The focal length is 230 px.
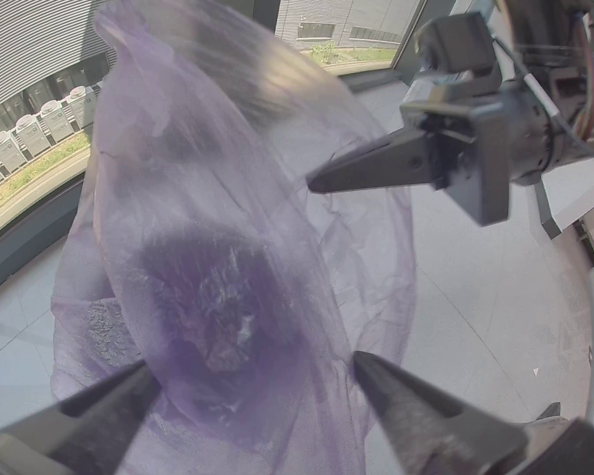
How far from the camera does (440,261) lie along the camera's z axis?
61.6cm

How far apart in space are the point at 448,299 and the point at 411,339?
0.565 feet

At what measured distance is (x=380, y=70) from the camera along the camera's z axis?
4.041 ft

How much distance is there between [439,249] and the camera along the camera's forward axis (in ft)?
2.09

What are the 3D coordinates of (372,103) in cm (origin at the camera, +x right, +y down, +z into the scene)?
(37.9, -63.9, 101.4)

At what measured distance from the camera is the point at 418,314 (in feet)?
1.69

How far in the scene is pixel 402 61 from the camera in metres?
1.29

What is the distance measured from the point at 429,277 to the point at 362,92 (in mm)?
959

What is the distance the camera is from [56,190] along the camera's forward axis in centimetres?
33.9

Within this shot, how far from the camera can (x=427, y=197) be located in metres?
0.74

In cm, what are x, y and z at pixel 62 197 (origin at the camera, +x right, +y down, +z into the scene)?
(-51.5, -9.7, 34.3)

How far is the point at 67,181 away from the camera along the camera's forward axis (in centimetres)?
35.8

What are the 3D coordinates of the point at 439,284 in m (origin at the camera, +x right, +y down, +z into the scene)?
(0.387, 0.120, 0.576)

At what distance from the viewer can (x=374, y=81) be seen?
1.14 metres
